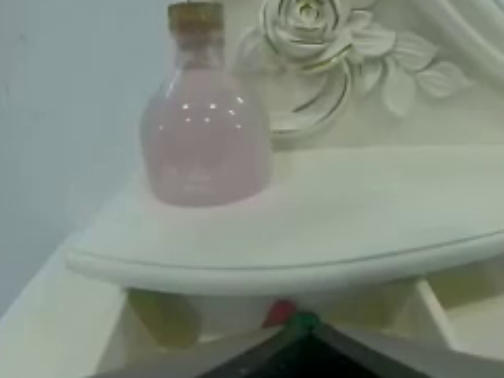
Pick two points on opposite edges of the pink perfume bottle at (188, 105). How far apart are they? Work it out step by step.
True span ≈ 6.1 cm
Opposite edges: (147, 105), (260, 105)
Apparent span = 260 - 147 = 113 px
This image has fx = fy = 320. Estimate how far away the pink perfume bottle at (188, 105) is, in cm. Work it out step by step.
Distance = focal length × true span / apparent span = 320 × 6.1 / 113 = 17.3 cm
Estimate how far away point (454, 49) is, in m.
0.22
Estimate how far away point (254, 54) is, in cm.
20.1
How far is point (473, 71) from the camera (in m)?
0.23
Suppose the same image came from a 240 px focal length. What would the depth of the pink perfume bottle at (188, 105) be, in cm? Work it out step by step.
Distance = focal length × true span / apparent span = 240 × 6.1 / 113 = 13.0 cm
